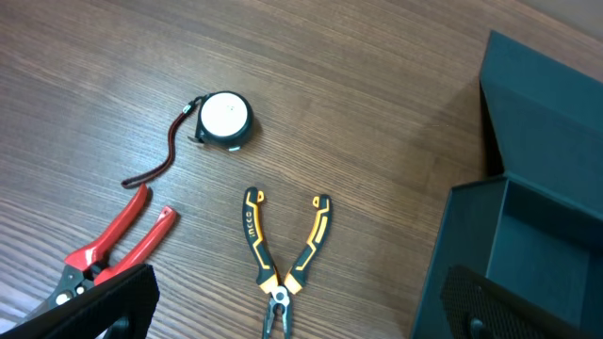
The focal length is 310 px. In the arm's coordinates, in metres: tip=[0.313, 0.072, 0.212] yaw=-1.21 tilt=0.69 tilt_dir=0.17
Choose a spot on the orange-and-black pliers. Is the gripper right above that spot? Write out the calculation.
Orange-and-black pliers: pixel (268, 281)
Going straight down, the gripper lands at: (267, 250)
Error right in the picture ≈ 0.002 m
Error up in the picture ≈ -0.029 m
Picture right, in the arm's axes = (cos(yaw), sin(yaw)) = (cos(-1.21), sin(-1.21)) = (0.353, -0.936)
Picture up, in the arm's axes = (-sin(yaw), cos(yaw)) = (0.936, 0.353)
Move = error right × picture right + error up × picture up = 0.002 × (0.353, -0.936) + (-0.029) × (0.936, 0.353) = (-0.026, -0.012) m
Target = tip + move = (0.313, 0.072) + (-0.026, -0.012) = (0.287, 0.060) m
Distance to move = √((-0.026)² + (-0.012)²) = 0.029 m
Lined up (within 0.02 m)? 0.029 ≥ 0.02, so no
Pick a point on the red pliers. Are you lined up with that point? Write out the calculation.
Red pliers: pixel (87, 271)
Going straight down, the gripper lands at: (267, 250)
Error right in the picture ≈ -0.162 m
Error up in the picture ≈ -0.020 m
Picture right, in the arm's axes = (cos(yaw), sin(yaw)) = (cos(-1.21), sin(-1.21)) = (0.353, -0.936)
Picture up, in the arm's axes = (-sin(yaw), cos(yaw)) = (0.936, 0.353)
Move = error right × picture right + error up × picture up = -0.162 × (0.353, -0.936) + (-0.020) × (0.936, 0.353) = (-0.076, 0.145) m
Target = tip + move = (0.313, 0.072) + (-0.076, 0.145) = (0.237, 0.217) m
Distance to move = √((-0.076)² + 0.145²) = 0.164 m
Lined up (within 0.02 m)? 0.164 ≥ 0.02, so no
